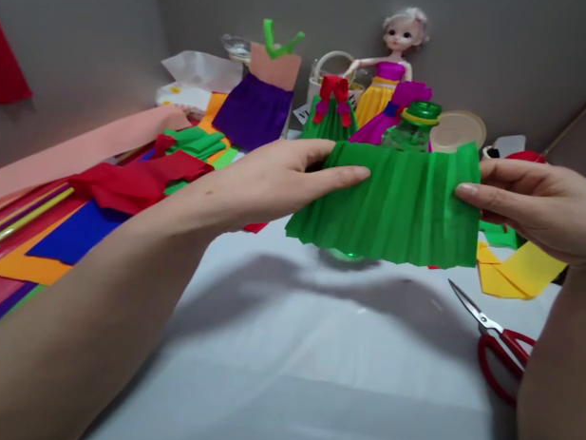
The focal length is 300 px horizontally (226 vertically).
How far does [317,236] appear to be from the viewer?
0.886 ft

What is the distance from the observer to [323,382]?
254mm

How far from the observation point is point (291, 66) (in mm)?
448

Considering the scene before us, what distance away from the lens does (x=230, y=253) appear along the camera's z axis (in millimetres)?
366

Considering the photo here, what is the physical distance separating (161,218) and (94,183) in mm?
265

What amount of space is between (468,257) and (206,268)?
0.268 m

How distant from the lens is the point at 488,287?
0.349 metres

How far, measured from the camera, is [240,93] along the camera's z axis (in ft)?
1.668

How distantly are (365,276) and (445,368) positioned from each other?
0.456 ft

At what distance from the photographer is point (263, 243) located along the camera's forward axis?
1.257 feet

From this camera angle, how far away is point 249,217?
172 millimetres

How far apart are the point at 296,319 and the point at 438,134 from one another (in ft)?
1.794

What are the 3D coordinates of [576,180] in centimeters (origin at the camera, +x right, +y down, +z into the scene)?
(18.5, -3.4, 17.1)

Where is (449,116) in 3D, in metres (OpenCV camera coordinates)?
(0.305, -0.268, 0.535)

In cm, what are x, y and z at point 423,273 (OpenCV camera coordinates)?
(16.6, 9.0, 36.0)

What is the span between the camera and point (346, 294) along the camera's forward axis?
32.8 cm

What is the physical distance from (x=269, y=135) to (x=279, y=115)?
46 mm
